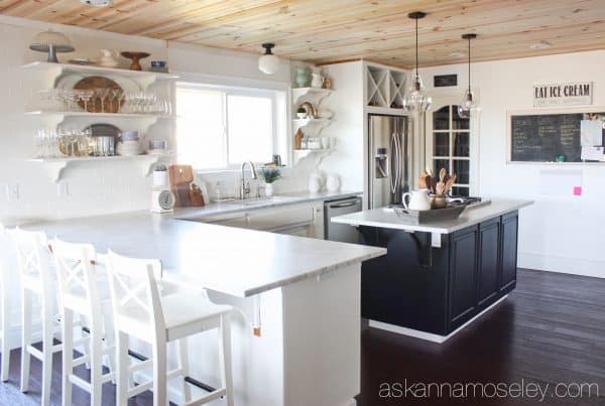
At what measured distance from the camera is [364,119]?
6.00 m

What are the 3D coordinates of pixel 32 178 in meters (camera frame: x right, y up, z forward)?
(-1.90, 0.17, 4.00)

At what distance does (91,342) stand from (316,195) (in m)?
3.17

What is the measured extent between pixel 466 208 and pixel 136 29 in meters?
2.86

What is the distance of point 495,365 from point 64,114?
3287mm

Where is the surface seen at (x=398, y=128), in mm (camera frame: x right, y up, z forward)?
(1088, 843, 6422)

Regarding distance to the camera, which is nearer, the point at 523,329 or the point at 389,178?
the point at 523,329

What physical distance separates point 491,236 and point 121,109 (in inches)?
119

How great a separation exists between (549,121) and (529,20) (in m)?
1.95

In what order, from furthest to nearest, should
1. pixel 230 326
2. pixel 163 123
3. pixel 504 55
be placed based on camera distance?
pixel 504 55 > pixel 163 123 > pixel 230 326

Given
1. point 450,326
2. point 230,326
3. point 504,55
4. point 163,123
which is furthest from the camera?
point 504,55

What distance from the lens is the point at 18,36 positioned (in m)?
3.88

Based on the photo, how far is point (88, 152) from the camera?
4145 millimetres

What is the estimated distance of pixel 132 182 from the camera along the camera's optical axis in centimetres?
458

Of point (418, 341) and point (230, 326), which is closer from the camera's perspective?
point (230, 326)

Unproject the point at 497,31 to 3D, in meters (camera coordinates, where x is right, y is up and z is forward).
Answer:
(1.57, 1.38, 4.58)

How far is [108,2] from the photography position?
322cm

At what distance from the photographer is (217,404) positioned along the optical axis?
2.81 m

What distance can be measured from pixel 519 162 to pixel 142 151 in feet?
12.9

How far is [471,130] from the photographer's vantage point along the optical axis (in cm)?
635

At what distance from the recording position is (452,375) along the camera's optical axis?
3373 millimetres

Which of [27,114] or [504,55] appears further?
[504,55]

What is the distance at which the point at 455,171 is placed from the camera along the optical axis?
6.54m
